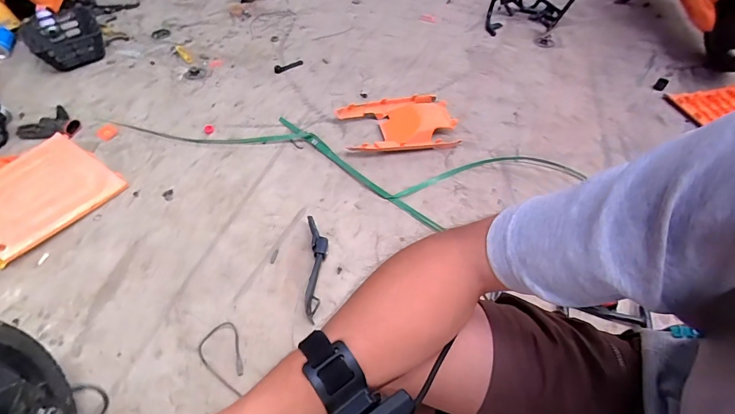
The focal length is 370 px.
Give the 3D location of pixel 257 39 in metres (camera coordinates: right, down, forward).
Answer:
(-0.488, -0.742, 1.611)

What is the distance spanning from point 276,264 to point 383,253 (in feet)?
0.88

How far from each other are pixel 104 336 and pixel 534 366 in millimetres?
868

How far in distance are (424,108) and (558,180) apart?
486 mm

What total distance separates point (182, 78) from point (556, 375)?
1528 mm

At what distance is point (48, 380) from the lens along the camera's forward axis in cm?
63.9

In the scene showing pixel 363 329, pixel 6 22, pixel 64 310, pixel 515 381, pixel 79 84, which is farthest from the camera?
pixel 6 22

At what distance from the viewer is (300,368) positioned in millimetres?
262

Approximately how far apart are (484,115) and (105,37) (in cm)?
165.2

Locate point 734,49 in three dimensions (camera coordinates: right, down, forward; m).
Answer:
(1.319, -0.567, 1.350)

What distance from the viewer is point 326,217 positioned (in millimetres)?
984

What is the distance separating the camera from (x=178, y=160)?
1.12 metres

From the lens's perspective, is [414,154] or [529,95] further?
[529,95]

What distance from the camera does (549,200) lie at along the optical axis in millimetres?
288

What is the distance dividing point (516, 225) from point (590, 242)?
0.06 metres

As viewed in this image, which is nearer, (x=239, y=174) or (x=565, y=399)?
(x=565, y=399)

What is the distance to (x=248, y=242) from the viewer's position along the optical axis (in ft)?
3.08

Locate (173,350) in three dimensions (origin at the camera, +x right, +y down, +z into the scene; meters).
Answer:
(-0.415, 0.306, 0.769)

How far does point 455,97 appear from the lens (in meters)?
1.36

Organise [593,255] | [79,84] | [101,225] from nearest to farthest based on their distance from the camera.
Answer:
[593,255] → [101,225] → [79,84]

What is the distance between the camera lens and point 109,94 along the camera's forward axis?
132.2 centimetres

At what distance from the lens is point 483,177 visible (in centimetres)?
109.6

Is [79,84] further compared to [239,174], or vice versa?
[79,84]
